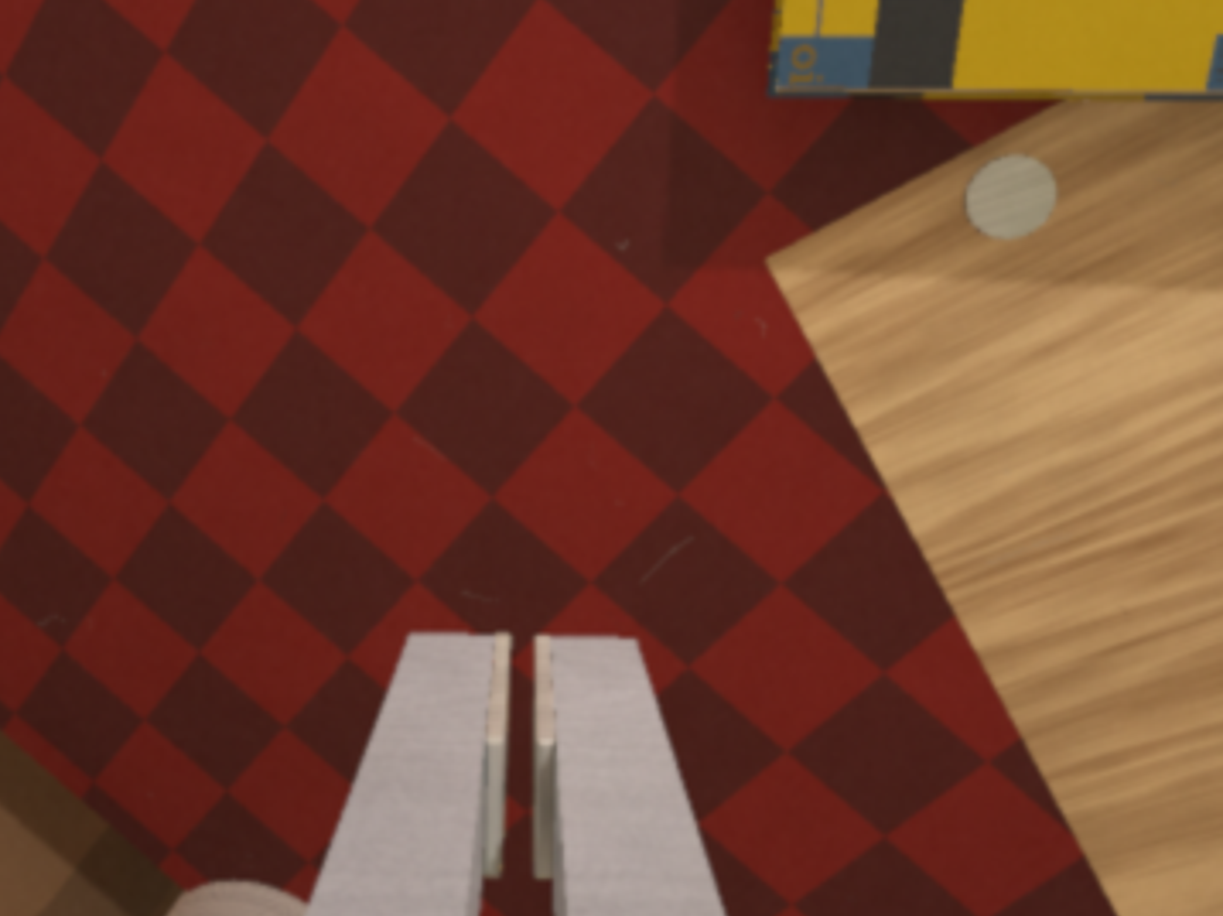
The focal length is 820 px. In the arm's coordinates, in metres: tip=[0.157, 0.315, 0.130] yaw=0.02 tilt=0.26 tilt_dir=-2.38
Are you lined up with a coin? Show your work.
Coin: at (1009, 196)
Spot straight below the gripper: (602, 444)
Gap right in the picture ≈ 0.102 m
Gap up in the picture ≈ 0.076 m
Picture right, in the arm's axes = (cos(yaw), sin(yaw)) = (cos(0.02), sin(0.02)) = (1.000, 0.020)
Picture up, in the arm's axes = (-sin(yaw), cos(yaw)) = (-0.020, 1.000)
Move = gap right × picture right + gap up × picture up = 0.102 × (1.000, 0.020) + 0.076 × (-0.020, 1.000) = (0.100, 0.078) m
New position = tip + move = (0.157, 0.315) + (0.100, 0.078) = (0.257, 0.393) m
Distance to move = √(0.100² + 0.078²) = 0.127 m
Lined up (within 0.02 m)? 0.127 ≥ 0.02, so no
